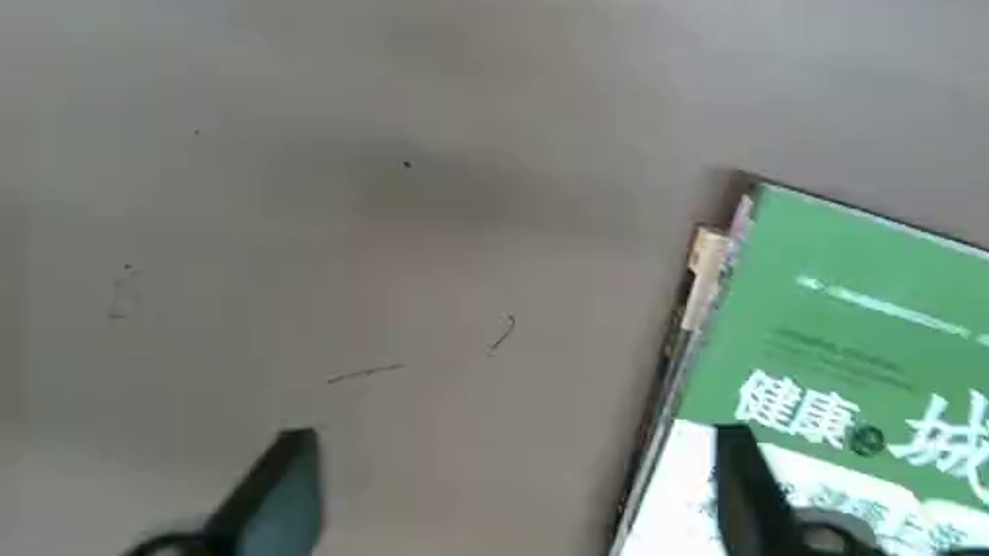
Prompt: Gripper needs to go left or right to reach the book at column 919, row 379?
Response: right

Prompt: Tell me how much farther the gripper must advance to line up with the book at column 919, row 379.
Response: 16.9 centimeters

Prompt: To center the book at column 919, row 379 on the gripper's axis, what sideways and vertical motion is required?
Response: 16.4 centimeters right and 5.6 centimeters down

